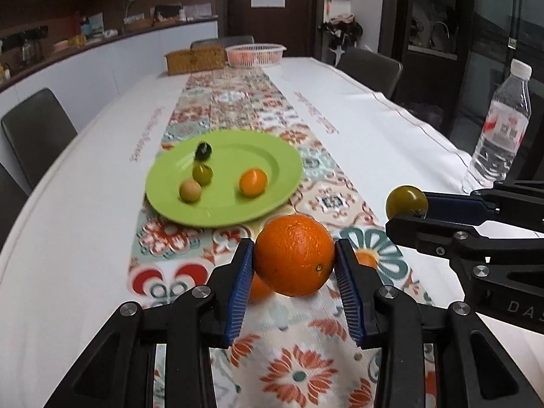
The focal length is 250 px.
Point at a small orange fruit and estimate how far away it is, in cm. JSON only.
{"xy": [252, 181], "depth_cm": 29.9}
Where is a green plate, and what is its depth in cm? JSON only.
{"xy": [256, 208], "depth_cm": 27.8}
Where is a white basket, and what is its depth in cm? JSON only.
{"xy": [255, 54], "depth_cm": 94.4}
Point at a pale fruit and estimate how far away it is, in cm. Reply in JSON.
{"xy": [189, 191], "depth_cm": 28.8}
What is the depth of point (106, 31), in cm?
137.5
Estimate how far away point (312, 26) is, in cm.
214.0
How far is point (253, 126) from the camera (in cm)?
48.9
